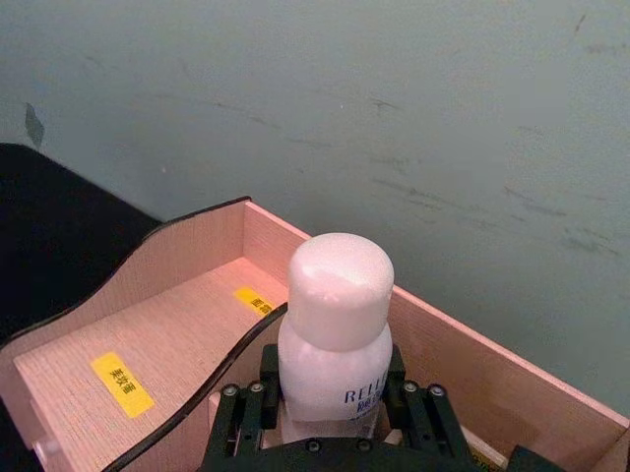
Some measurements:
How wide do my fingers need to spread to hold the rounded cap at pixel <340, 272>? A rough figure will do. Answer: 0.03 meters
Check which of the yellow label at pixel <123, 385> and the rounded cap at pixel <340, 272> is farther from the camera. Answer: That's the yellow label.
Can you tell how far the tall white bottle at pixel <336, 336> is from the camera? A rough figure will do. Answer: I'd say 0.12 meters.
